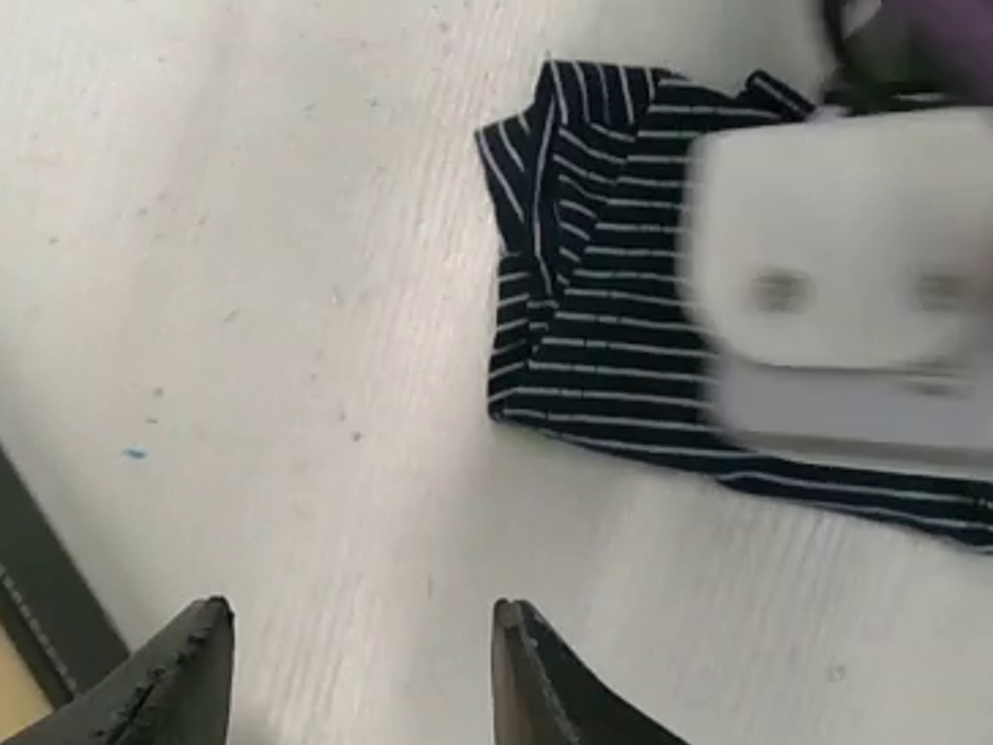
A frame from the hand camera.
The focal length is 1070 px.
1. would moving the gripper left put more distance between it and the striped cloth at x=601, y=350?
yes
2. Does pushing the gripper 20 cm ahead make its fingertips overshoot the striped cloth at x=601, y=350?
yes
